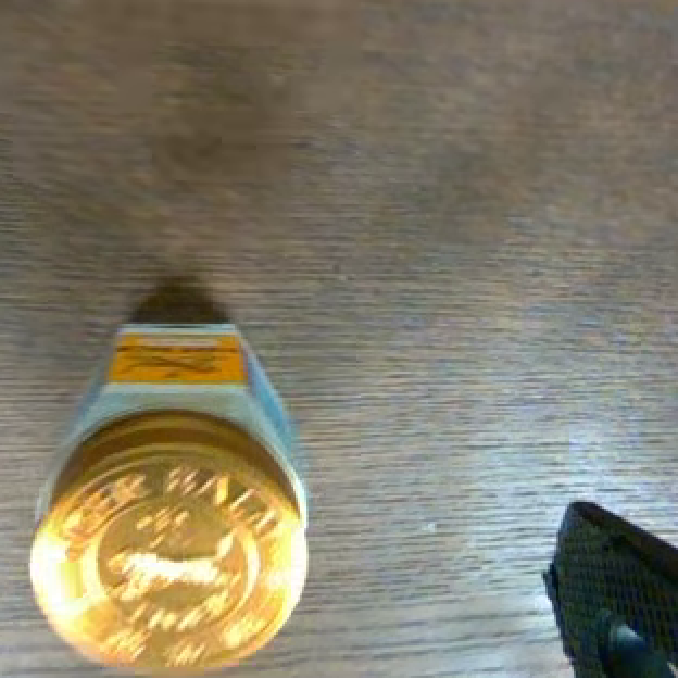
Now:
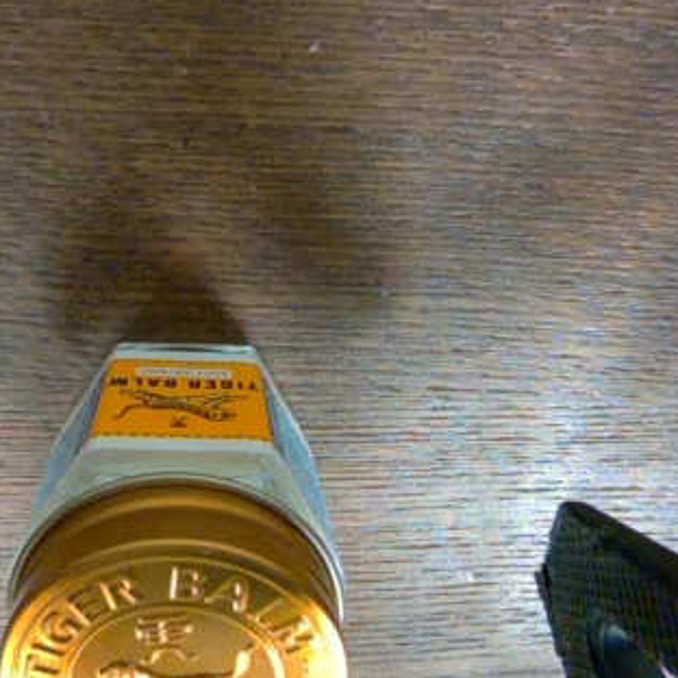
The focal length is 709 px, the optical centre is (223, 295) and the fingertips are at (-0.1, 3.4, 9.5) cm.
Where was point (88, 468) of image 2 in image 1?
[103, 405]
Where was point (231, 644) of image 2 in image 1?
[215, 529]
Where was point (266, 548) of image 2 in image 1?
[239, 452]
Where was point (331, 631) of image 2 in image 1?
[291, 521]
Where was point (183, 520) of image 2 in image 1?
[176, 433]
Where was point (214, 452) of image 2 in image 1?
[200, 393]
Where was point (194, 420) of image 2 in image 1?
[185, 372]
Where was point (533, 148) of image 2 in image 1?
[456, 156]
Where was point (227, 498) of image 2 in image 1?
[210, 422]
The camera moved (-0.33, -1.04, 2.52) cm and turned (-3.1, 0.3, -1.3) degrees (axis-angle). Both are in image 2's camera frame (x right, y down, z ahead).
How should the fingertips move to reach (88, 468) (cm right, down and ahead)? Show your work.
In image 1: (103, 405)
Lens distortion: small
Without the rotation = (103, 405) rotated by (3.1, -0.3, 1.3) degrees = (98, 363)
Shift in y = 363 − 468 = -105 px
Pixels from centre = 363 − 295 = 68 px
Depth = (focal length × move down − pixels from centre × move ahead) / shift = (709 × (-1.04) − 68 × 2.52) / (-105) = (-737.36 − 171.36) / (-105) = -908.72 / (-105) = 8.7 cm
Right of the camera = (x − centre x) × depth / focal length = (88 − 223) × 8.7 / 709 = -1.7 cm
Down from the camera = (y − centre y) × depth / focal length = (468 − 295) × 8.7 / 709 = 2.1 cm
From the fingertips = (right, down, depth) − fingertips = (-1.7, 2.1, 8.7) − (-0.1, 3.4, 9.5) = (-1.6, -1.3, -0.8) cm
Between the fingers? maybe
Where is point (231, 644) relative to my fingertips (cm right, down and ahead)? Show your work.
In image 1: (215, 529)
Lens distortion: small
Without the rotation = (215, 529) rotated by (3.1, -0.3, 1.3) degrees = (207, 487)
Shift in y = 487 − 644 = -157 px
Pixels from centre = 487 − 295 = 192 px
Depth = (focal length × move down − pixels from centre × move ahead) / shift = (709 × (-1.04) − 192 × 2.52) / (-157) = (-737.36 − 483.84) / (-157) = -1221.2 / (-157) = 7.8 cm
Right of the camera = (x − centre x) × depth / focal length = (231 − 223) × 7.8 / 709 = 0.1 cm
Down from the camera = (y − centre y) × depth / focal length = (644 − 295) × 7.8 / 709 = 3.8 cm
From the fingertips = (right, down, depth) − fingertips = (0.1, 3.8, 7.8) − (-0.1, 3.4, 9.5) = (0.2, 0.4, -1.7) cm
Between the fingers? yes
